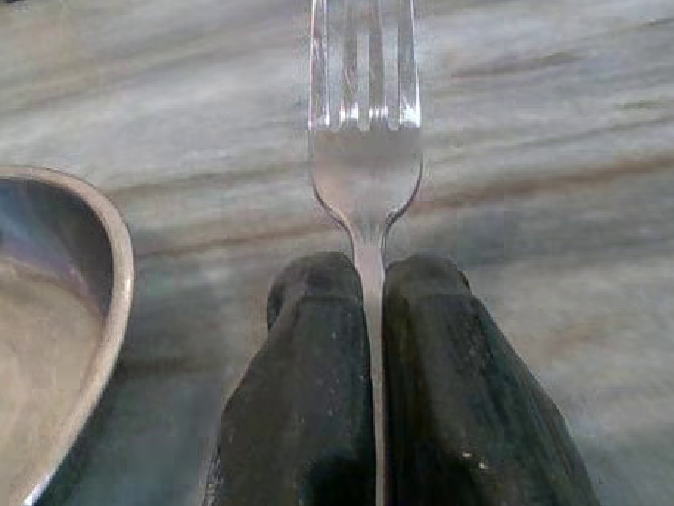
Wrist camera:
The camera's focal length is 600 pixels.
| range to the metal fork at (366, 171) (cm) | 13 |
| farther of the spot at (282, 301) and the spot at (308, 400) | spot at (282, 301) |
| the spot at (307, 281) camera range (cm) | 9 |
